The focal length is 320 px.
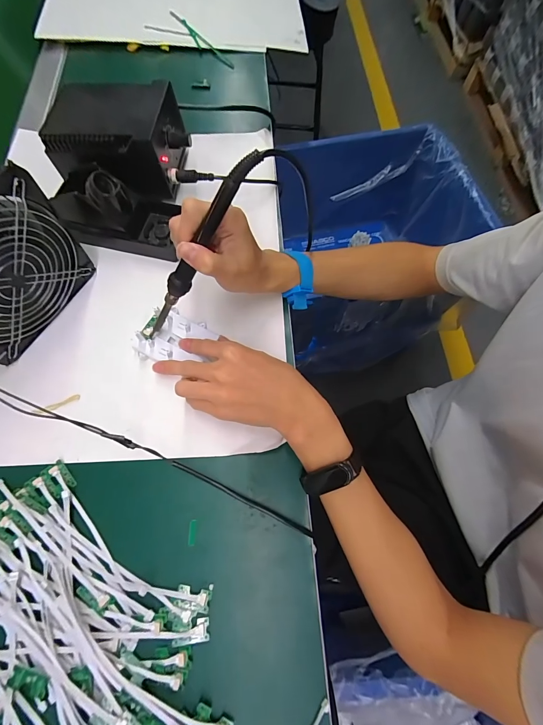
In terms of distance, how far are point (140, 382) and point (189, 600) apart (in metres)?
0.22

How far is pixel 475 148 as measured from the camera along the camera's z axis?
1309 mm

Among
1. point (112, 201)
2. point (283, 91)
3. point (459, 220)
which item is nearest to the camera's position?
point (112, 201)

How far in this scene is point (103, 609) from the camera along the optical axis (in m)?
0.27

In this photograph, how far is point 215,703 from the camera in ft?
0.83

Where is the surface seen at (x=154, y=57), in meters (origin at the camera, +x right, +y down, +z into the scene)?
(-0.206, -0.534, 0.554)

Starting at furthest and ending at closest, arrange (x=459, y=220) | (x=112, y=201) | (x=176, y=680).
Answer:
(x=459, y=220) > (x=112, y=201) > (x=176, y=680)

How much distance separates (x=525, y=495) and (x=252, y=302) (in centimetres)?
35.2

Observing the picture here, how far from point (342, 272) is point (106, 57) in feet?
1.90

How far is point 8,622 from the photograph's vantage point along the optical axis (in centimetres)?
26.4

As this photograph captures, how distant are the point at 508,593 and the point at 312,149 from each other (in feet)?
2.75

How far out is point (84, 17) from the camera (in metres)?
0.66

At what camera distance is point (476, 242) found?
366 millimetres

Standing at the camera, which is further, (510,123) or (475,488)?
(510,123)

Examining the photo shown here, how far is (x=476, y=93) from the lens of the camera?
1.37m

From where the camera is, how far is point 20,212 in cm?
27.9

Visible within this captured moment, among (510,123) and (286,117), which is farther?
(286,117)

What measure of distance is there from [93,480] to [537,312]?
47.0 centimetres

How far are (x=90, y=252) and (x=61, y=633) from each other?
404 mm

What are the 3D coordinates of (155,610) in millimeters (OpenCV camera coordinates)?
(-99, 213, 271)

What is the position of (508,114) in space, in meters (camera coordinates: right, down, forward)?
(0.914, -0.954, 1.215)

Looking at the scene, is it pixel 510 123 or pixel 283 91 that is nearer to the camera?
pixel 510 123

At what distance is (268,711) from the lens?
25.6 centimetres
